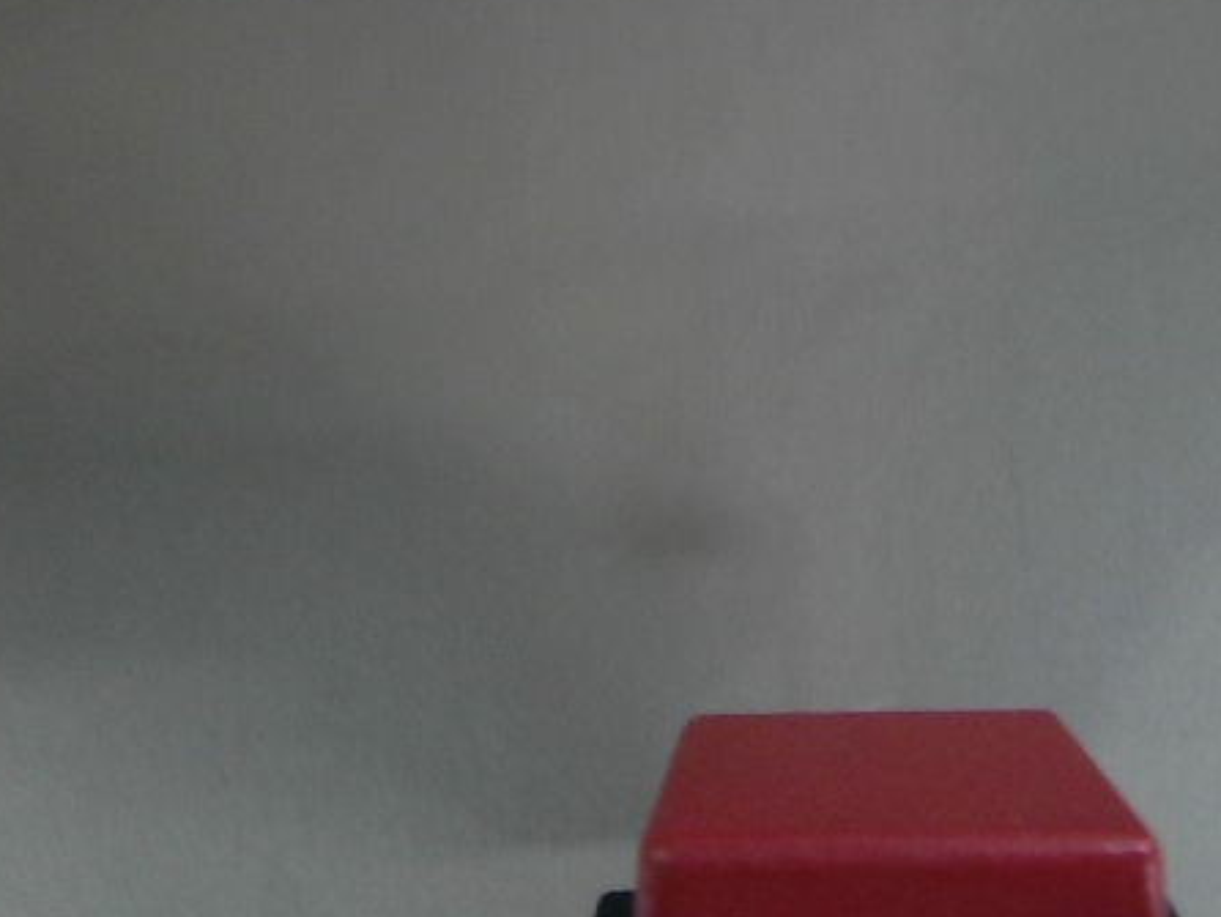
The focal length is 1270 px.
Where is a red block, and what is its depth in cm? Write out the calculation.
Location: (789, 814)
Endpoints: (652, 817), (1134, 817)
Apparent size = 1134 - 652 = 482 px
True size ≈ 4.9 cm
Distance from the camera = focal length * true size / apparent size = 1270 * 4.9 / 482 = 12.9 cm
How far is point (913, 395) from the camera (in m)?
0.221
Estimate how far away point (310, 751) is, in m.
0.207
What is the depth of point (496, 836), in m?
0.209
